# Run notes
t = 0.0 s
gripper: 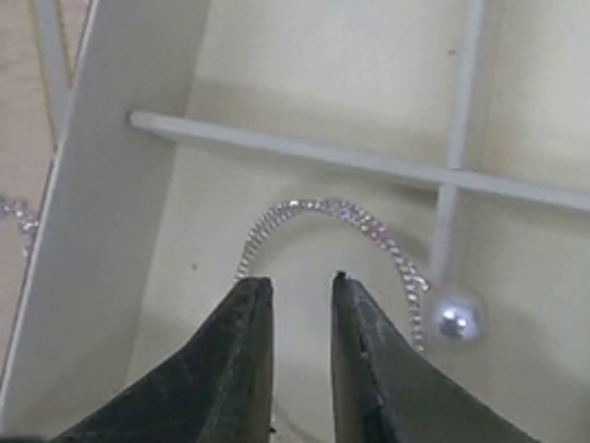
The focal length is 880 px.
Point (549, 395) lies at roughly 22.0cm from the camera.
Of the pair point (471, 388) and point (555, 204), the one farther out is point (471, 388).
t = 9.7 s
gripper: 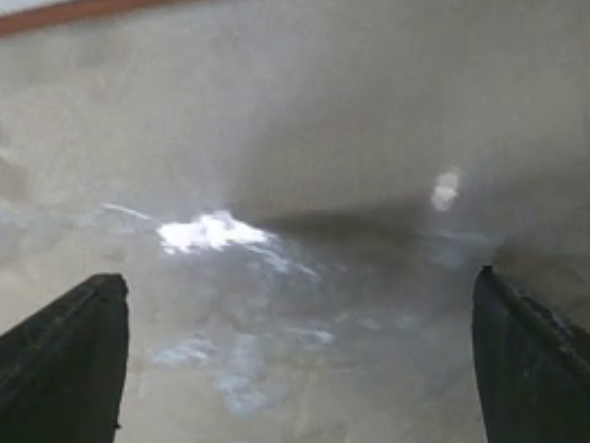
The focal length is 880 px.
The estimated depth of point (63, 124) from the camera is 17.4cm.
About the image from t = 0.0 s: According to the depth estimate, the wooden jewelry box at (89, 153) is 20.5cm from the camera.
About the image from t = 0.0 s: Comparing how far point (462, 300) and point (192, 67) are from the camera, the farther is point (192, 67).
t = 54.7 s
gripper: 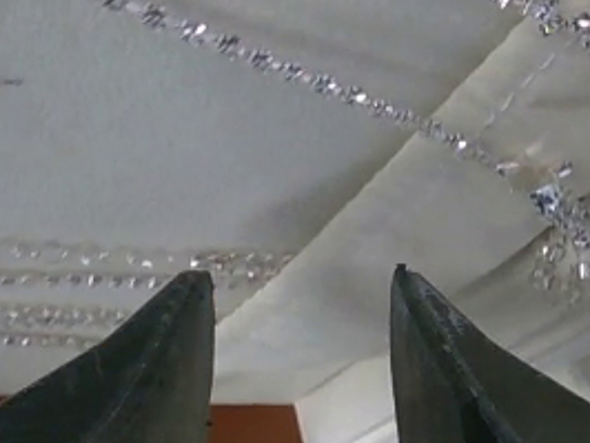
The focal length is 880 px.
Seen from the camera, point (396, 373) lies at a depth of 14.4cm.
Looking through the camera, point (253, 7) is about 10.9cm away.
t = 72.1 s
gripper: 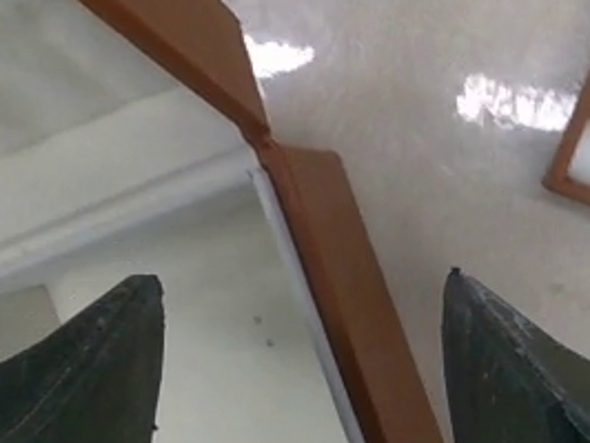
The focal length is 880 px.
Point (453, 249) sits 22.1cm from the camera.
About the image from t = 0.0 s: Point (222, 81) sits 24.9cm from the camera.
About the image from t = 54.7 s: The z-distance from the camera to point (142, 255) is 15.9cm.
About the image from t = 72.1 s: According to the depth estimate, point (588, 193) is 19.3cm from the camera.
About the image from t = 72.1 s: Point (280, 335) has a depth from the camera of 23.1cm.
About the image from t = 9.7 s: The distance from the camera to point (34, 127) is 17.7cm.
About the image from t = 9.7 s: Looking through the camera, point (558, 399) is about 10.2cm away.
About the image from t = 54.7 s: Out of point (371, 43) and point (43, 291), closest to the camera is point (371, 43).
